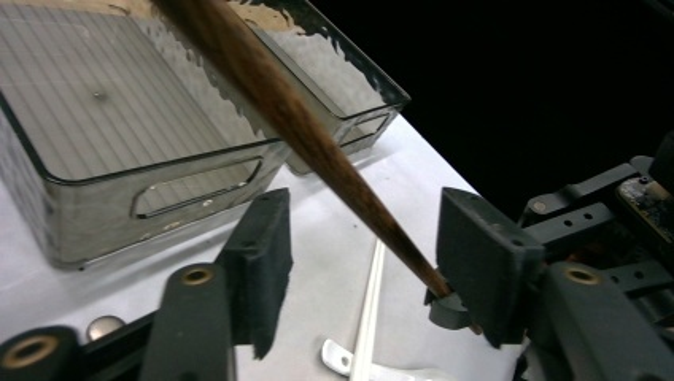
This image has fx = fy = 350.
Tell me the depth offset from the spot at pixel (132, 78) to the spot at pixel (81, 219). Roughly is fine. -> -0.13 m
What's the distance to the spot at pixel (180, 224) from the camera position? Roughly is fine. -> 0.23 m
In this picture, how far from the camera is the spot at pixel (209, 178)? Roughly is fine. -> 0.27 m
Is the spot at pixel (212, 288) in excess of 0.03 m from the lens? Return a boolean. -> true
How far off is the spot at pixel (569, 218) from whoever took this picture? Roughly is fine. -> 0.15 m
